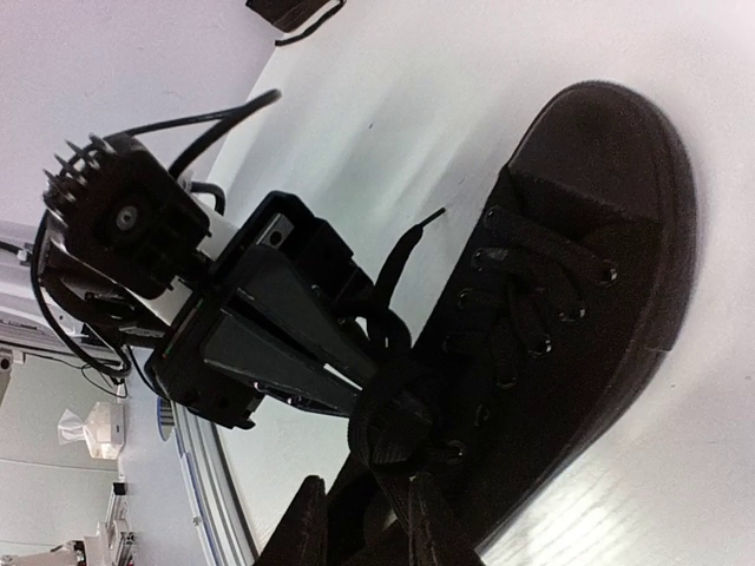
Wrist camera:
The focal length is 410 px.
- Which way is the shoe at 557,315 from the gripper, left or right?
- That's right.
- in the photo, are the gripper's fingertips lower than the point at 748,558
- No.
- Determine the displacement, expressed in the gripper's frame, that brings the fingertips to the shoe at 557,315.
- Move the gripper 0.061 m to the right, 0.022 m up and 0.046 m forward.
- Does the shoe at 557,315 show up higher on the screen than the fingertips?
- Yes.
